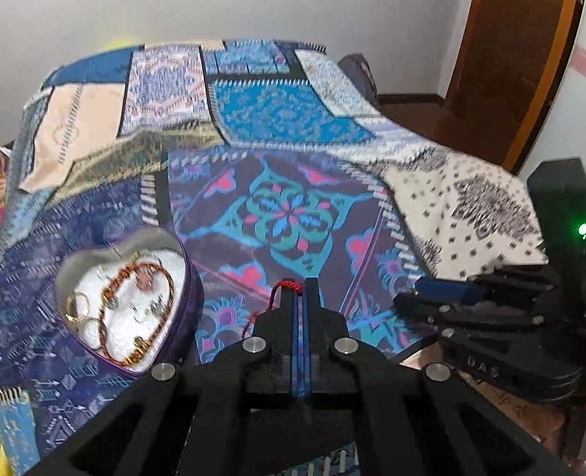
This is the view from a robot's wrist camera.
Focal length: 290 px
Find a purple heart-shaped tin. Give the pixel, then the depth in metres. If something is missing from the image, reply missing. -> (128,302), 0.16 m
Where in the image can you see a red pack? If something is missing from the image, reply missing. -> missing
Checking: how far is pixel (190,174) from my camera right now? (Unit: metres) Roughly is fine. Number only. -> 0.25
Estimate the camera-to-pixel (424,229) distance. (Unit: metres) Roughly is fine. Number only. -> 0.25
